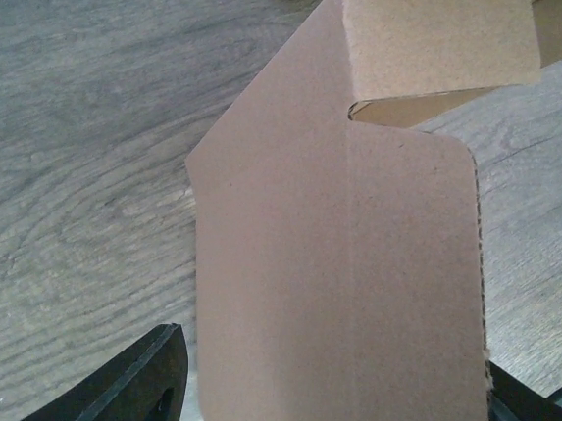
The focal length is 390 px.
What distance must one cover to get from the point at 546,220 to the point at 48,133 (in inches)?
16.48

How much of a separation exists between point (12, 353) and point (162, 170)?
0.159 metres

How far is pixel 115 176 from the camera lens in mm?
286

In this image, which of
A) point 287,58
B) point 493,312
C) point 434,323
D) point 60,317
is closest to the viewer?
point 434,323

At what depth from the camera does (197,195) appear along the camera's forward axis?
0.275m

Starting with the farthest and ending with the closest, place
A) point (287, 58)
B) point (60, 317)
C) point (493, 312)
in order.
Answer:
point (493, 312) → point (60, 317) → point (287, 58)

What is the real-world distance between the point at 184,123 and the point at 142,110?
0.108 feet

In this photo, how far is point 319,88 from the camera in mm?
93

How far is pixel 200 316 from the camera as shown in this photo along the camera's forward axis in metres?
0.270

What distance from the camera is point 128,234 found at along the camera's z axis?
283 millimetres

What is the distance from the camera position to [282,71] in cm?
11.2

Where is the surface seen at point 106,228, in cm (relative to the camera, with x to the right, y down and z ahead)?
(-12.6, 1.3, 28.1)

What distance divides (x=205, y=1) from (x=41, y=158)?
0.578ft

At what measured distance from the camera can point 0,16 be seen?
0.287 meters

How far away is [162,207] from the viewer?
28.9 centimetres

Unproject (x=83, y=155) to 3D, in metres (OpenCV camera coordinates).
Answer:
(-0.144, -0.041, 0.285)

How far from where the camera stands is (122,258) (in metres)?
0.280

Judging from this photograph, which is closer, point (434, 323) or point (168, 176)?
point (434, 323)

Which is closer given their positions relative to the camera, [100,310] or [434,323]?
[434,323]

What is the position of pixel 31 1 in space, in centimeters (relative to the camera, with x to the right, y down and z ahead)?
(-18.8, -15.8, 29.1)

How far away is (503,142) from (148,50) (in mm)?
314

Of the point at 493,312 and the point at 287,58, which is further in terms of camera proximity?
the point at 493,312

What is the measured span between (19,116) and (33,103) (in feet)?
0.046
